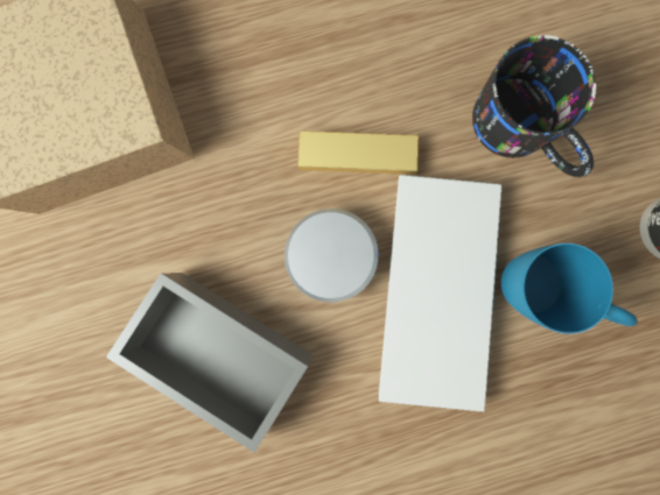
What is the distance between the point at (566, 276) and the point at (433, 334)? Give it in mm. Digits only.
137
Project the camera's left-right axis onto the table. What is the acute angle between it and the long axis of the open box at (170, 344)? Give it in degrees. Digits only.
32
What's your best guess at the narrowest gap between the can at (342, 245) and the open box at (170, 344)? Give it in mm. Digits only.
48
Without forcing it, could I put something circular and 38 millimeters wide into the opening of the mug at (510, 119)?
Yes.
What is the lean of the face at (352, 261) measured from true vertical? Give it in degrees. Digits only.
90
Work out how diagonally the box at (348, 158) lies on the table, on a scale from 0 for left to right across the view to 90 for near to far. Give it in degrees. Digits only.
3
